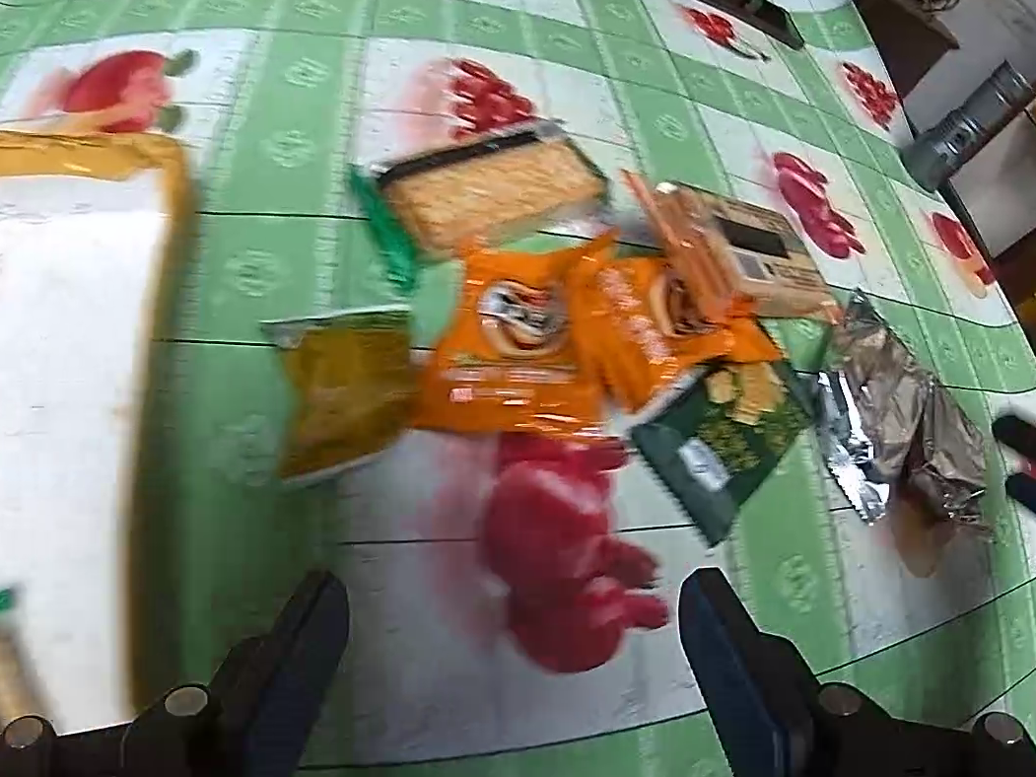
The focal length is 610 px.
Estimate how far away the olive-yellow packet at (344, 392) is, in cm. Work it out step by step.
Real size ≈ 3.8 cm
Endpoints: (288, 399), (419, 384)
Apparent size = √((419 − 288)² + (399 − 384)²) = 132 px
Distance = focal length × real size / apparent size = 610 × 3.8 / 132 = 17.6 cm
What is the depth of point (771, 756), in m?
0.07
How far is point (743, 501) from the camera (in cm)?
21.6
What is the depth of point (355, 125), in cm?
24.1
